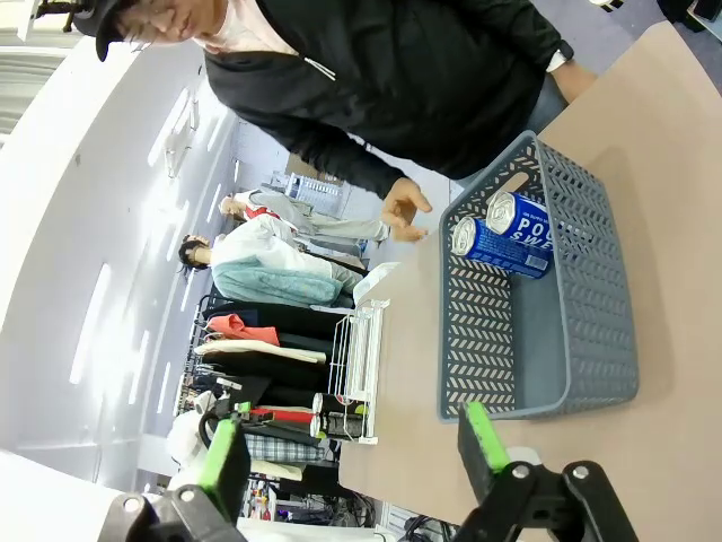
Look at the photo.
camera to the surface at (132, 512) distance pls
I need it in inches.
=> I'd say 2.9in.
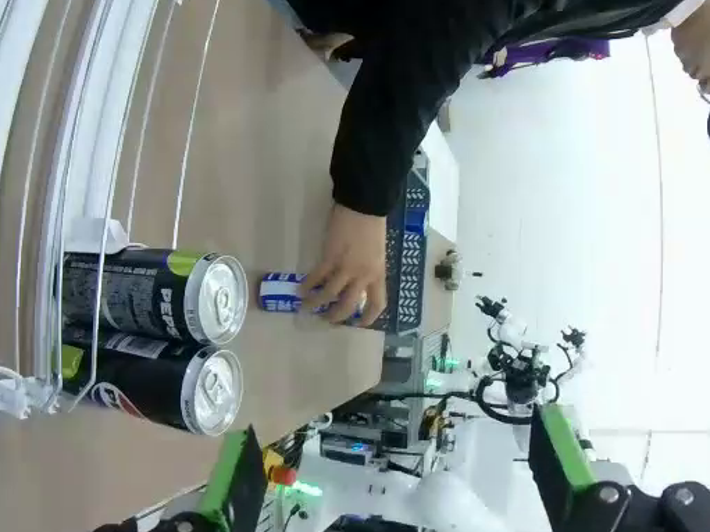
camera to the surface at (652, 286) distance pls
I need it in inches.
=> I'd say 148.2in.
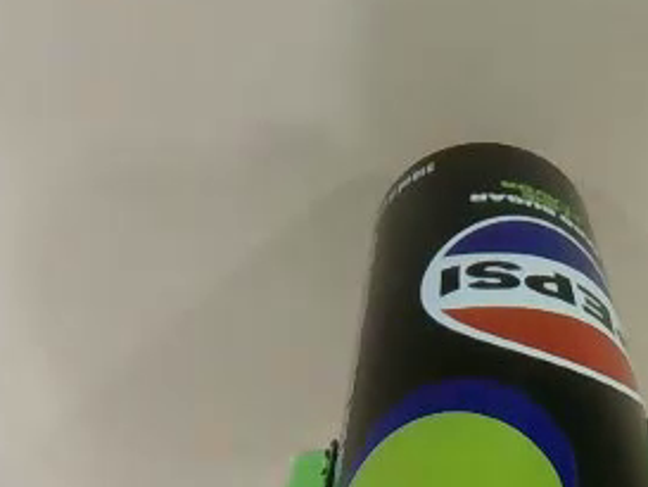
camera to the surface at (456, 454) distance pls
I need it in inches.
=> I'd say 4.3in.
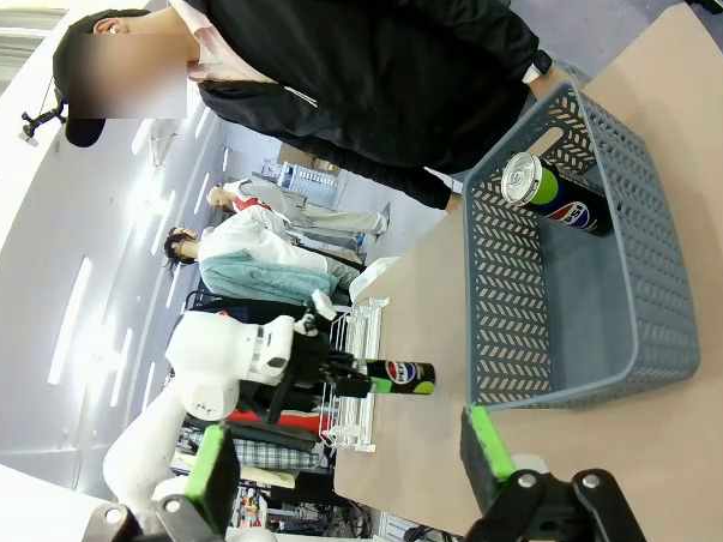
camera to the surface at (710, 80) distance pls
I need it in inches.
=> I'd say 12.7in.
